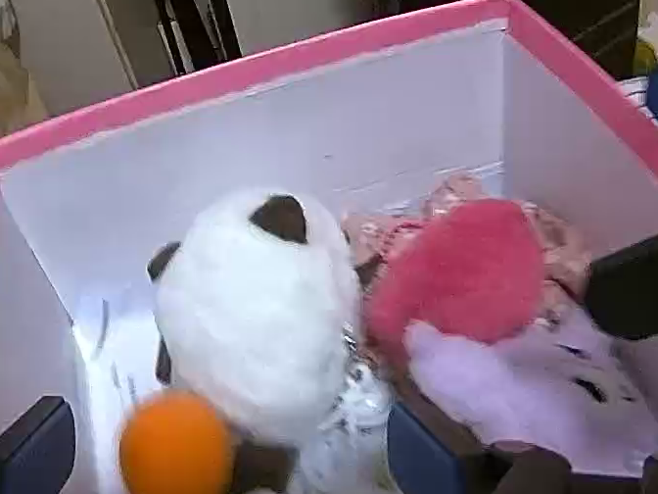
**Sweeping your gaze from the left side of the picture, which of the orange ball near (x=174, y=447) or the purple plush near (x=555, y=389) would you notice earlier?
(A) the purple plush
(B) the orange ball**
B

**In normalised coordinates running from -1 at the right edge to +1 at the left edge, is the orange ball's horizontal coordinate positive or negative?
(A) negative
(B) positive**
B

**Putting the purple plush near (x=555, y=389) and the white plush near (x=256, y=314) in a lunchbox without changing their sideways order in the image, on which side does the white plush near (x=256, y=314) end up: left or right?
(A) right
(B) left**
B

